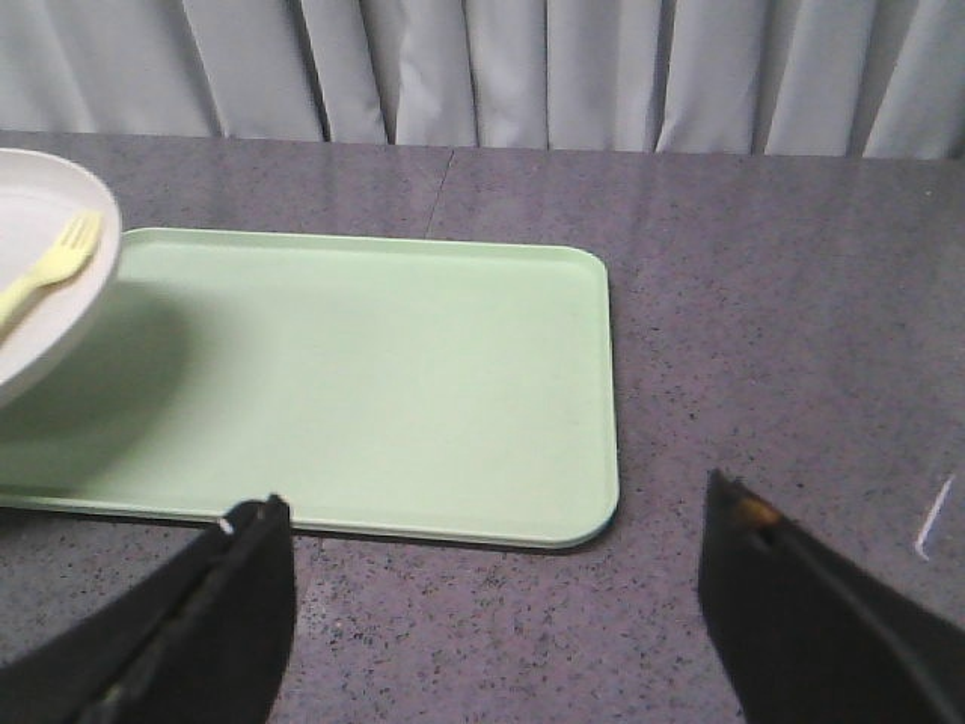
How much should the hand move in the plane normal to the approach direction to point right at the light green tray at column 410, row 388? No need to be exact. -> Move the gripper 45 millimeters to the left and 108 millimeters down.
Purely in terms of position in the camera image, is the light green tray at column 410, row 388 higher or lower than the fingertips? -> In the camera image, the light green tray at column 410, row 388 appears higher than the fingertips.
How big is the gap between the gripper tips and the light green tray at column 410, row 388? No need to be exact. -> Estimated at 326 millimeters.
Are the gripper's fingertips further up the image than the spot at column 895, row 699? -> Yes.
